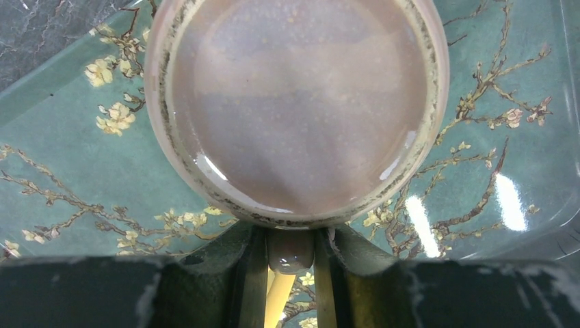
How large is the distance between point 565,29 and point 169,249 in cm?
31.1

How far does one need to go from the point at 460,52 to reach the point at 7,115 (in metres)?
0.288

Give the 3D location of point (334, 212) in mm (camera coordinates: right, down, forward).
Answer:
(12, 14, 90)

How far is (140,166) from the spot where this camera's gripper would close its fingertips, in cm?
12.1

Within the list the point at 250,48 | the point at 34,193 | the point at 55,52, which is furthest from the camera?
the point at 34,193

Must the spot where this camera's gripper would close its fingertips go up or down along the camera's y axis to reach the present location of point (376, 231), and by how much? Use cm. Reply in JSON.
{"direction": "down", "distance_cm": 3.5}

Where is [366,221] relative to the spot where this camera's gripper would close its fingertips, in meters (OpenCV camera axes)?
(0.059, 0.026, 0.082)

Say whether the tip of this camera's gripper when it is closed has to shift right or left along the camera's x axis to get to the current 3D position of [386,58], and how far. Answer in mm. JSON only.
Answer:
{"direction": "right", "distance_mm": 25}

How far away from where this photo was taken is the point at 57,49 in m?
0.178

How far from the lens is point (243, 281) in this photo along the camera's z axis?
6.8 cm

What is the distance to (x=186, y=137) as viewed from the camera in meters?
0.079

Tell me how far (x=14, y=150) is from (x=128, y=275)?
238 millimetres

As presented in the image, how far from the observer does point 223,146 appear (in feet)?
0.265

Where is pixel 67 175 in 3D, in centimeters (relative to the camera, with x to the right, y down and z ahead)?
(-16.0, 0.7, 20.6)

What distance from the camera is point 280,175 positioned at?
8.4 centimetres

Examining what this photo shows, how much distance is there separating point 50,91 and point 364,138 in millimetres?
201

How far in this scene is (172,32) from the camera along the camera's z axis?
69 mm

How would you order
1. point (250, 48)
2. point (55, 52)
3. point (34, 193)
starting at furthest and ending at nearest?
1. point (34, 193)
2. point (55, 52)
3. point (250, 48)

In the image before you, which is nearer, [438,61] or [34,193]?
[438,61]

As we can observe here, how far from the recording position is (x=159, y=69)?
2.83 inches

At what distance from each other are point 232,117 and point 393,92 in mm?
43

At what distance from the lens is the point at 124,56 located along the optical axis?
177 mm

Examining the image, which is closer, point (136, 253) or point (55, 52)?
point (55, 52)

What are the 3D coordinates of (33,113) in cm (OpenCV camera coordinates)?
(-16.8, -3.3, 18.8)

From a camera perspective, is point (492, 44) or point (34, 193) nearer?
point (492, 44)

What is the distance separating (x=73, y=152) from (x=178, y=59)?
17.8cm

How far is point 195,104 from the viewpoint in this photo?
3.01 inches
